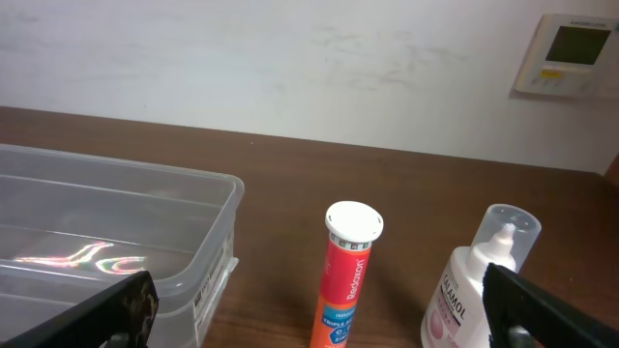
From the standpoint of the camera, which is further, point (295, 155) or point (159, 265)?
point (295, 155)

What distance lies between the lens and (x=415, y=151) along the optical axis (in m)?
0.626

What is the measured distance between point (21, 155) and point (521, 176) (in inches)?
28.71

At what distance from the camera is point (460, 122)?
590 millimetres

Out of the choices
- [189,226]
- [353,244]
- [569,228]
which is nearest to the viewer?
[353,244]

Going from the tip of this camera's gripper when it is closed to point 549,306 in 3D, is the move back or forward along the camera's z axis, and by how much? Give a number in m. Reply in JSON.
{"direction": "back", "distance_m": 0.030}

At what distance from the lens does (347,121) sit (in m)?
0.607

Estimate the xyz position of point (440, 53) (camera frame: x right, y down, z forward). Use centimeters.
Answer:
(22.9, -20.4, 53.5)

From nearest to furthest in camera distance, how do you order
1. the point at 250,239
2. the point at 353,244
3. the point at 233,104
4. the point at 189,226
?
the point at 353,244, the point at 189,226, the point at 250,239, the point at 233,104

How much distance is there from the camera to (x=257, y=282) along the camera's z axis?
1.014 feet

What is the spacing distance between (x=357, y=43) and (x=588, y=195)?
482 mm

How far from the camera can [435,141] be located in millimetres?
613

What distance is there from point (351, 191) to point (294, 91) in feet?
0.759

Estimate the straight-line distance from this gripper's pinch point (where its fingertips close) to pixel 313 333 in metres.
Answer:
0.169

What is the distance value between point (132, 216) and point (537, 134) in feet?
2.235

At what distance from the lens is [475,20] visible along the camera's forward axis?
0.506 m

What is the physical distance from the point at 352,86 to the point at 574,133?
42.6cm

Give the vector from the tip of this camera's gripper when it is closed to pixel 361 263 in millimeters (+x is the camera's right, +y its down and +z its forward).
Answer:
(33, 19, 92)

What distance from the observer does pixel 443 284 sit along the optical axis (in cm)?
23.8

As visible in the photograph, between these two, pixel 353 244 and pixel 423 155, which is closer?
pixel 353 244

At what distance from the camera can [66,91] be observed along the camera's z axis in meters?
0.619

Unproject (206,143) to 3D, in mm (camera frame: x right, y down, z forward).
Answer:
(-184, -54, 575)

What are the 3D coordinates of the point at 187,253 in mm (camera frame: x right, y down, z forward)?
(-127, 86, 333)

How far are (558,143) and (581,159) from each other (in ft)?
0.210

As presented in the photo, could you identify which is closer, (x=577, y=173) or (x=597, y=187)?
(x=597, y=187)

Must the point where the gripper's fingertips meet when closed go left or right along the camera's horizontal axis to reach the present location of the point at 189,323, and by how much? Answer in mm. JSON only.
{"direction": "left", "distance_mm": 79}

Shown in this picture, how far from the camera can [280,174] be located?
19.74 inches
